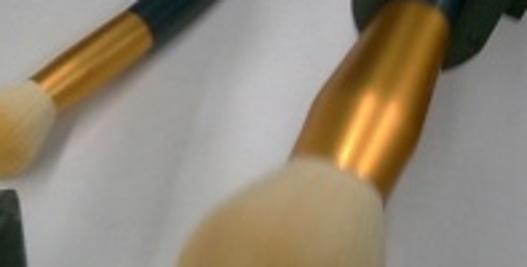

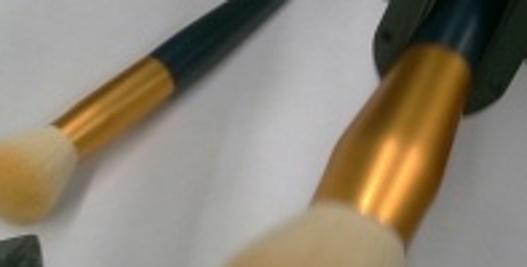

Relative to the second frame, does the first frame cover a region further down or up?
down

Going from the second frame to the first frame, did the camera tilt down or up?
down

